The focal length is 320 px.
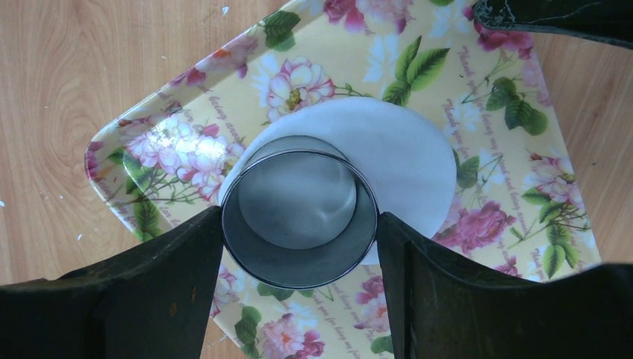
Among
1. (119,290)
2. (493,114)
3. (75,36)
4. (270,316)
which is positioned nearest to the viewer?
(119,290)

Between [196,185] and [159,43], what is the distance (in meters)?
0.071

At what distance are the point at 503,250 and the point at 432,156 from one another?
89mm

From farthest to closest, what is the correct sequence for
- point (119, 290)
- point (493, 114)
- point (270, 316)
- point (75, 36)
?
point (270, 316)
point (493, 114)
point (75, 36)
point (119, 290)

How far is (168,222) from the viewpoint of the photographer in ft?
0.583

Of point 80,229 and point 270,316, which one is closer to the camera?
point 80,229

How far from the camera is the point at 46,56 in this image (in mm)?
149

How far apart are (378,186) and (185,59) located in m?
0.115

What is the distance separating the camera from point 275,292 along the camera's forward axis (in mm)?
197

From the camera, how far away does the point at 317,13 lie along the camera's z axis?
5.80 inches

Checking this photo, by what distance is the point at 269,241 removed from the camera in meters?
0.181

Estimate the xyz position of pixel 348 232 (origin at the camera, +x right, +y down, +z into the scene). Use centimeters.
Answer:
(1.9, 3.0, 17.5)

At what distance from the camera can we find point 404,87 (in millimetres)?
162

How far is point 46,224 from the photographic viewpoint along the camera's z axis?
176mm

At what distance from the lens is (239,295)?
19.8cm

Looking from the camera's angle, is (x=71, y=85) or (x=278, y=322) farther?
(x=278, y=322)

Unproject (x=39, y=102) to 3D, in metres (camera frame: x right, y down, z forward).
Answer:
(-0.134, -0.037, 0.156)

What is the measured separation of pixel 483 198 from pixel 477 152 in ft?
0.096

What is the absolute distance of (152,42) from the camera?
0.150 metres

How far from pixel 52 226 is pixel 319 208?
149mm

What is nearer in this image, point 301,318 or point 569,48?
point 569,48

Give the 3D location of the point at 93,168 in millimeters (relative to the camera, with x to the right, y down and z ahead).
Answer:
(-105, -4, 152)

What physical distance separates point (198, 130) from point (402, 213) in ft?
0.381
